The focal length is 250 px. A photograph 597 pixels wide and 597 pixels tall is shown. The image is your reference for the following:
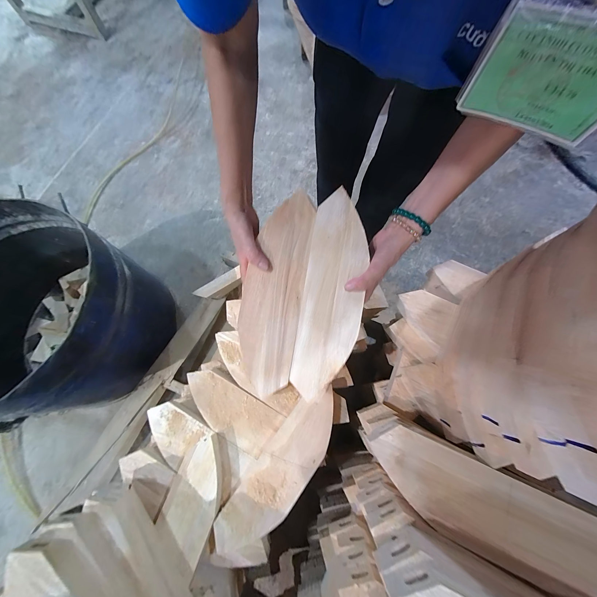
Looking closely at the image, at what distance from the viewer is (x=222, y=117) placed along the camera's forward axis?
34.9 centimetres

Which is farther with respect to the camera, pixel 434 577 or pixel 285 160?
pixel 285 160

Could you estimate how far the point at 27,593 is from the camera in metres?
0.322

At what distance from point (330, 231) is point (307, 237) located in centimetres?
3.7

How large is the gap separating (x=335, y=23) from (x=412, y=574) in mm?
515

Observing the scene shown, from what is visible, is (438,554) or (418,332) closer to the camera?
(438,554)

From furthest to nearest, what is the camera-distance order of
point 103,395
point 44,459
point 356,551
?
point 44,459, point 103,395, point 356,551

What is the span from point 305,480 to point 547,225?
1342mm

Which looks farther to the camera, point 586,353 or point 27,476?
point 27,476

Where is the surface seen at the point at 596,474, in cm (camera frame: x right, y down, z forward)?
(26.6, 15.7, 22.4)

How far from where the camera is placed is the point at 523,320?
11.77 inches

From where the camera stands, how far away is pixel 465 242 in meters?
1.046

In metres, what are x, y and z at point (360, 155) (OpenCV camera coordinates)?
(0.153, -0.353, 0.618)

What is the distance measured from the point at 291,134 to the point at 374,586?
1499 mm

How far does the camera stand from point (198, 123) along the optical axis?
4.246 ft

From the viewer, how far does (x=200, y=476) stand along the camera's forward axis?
0.461m

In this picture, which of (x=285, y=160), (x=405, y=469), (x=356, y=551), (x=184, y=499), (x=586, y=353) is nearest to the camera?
(x=586, y=353)

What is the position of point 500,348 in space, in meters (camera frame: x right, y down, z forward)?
(0.252, 0.063, 0.314)

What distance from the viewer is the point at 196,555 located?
0.426 metres

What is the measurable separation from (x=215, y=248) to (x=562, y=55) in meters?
1.054

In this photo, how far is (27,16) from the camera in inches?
62.11

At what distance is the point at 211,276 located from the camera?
103.0cm

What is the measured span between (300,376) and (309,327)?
0.078 metres
